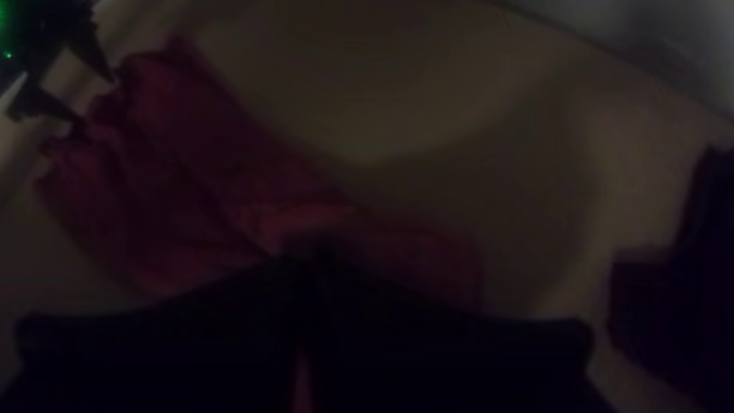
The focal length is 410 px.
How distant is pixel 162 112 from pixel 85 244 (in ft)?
0.593

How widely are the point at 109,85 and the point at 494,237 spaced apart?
21.11 inches

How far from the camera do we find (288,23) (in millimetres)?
487

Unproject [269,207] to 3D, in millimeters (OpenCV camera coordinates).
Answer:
(-84, 1, 349)

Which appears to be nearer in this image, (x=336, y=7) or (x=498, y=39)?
(x=498, y=39)

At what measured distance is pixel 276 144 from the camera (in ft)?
1.291

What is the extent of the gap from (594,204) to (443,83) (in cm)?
19.4

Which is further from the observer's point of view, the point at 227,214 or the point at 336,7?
the point at 336,7

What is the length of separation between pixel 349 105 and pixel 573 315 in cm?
29.0

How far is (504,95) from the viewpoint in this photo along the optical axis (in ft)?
1.275

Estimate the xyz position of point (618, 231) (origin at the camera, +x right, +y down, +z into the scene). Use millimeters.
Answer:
(220, 28, 311)

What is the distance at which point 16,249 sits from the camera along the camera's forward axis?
0.384 meters

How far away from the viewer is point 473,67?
1.343 feet

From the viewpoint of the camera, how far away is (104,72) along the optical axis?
421mm

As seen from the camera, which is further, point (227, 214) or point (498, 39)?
point (498, 39)

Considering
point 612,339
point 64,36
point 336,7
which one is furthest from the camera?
point 336,7

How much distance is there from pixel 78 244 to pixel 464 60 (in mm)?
473

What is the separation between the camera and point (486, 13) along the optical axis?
0.446 metres

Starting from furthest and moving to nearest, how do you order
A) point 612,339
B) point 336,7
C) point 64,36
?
point 336,7 → point 64,36 → point 612,339

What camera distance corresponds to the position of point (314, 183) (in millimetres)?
366

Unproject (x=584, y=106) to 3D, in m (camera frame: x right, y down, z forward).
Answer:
(0.225, -0.093, 0.369)

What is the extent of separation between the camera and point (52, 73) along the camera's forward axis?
1.788ft

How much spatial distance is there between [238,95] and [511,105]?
0.298 metres
